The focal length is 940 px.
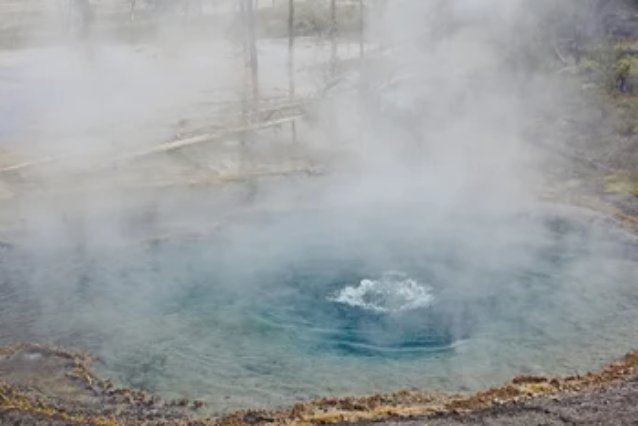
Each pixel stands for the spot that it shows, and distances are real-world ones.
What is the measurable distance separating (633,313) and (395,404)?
10.8 ft

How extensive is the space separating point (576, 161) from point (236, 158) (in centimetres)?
559

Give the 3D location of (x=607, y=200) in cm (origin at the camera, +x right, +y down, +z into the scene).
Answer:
(402, -17, 1358)

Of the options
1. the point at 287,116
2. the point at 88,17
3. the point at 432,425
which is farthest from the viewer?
the point at 88,17

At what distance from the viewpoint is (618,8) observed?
76.2 feet

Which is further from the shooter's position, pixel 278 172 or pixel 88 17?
pixel 88 17

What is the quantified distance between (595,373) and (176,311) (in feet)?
13.9

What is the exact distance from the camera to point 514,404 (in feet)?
24.9

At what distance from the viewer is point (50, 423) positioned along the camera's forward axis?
744 cm

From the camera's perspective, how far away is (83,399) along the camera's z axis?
315 inches

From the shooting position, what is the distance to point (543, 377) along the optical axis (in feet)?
27.4

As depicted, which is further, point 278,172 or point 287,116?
point 287,116

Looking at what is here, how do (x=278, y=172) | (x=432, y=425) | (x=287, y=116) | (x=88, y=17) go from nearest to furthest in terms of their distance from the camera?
(x=432, y=425) < (x=278, y=172) < (x=287, y=116) < (x=88, y=17)

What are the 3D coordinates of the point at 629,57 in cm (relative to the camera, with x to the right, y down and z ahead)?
(719, -360, 2270)

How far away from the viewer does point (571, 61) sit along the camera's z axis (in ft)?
69.6

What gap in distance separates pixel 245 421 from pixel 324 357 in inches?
59.1

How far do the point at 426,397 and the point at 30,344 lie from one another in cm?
390

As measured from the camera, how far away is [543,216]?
42.5ft

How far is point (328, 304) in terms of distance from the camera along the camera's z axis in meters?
10.0

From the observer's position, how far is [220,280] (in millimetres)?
10741

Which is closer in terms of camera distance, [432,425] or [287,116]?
[432,425]

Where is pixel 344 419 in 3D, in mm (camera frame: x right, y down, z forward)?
(199, 1626, 7433)

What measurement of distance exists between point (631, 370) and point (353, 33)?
80.4 feet
